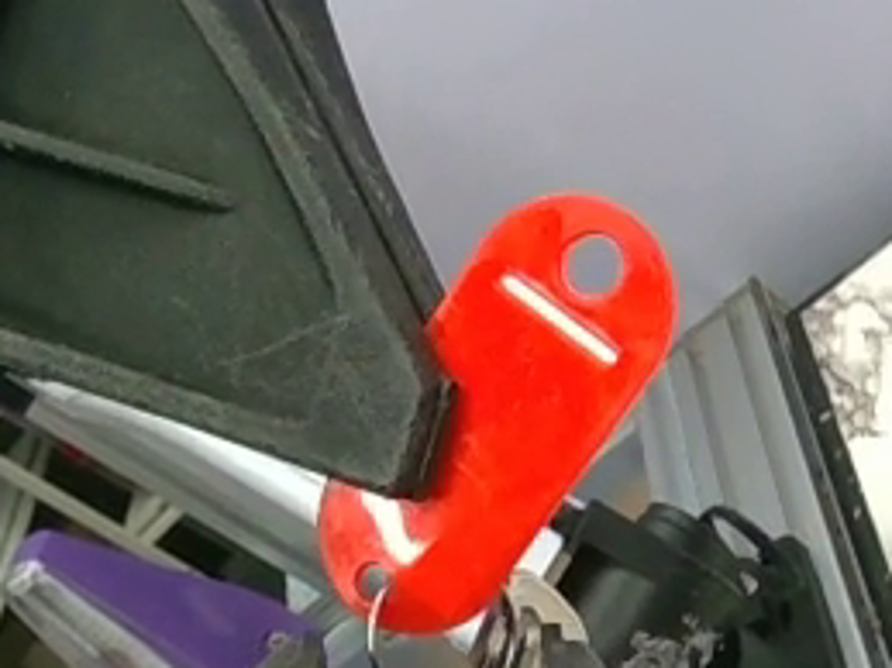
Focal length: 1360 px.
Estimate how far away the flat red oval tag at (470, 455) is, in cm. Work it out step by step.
Real span ≈ 4.8 cm
Opposite edges: (363, 617), (630, 216)
Span in pixels = √((630 - 363)² + (617 - 216)²) = 482 px
Depth = focal length · real span / span in pixels = 1360 · 4.8 / 482 = 13.5 cm
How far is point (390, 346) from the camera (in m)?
0.13
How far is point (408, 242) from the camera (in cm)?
14.2
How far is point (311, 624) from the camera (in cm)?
93.2
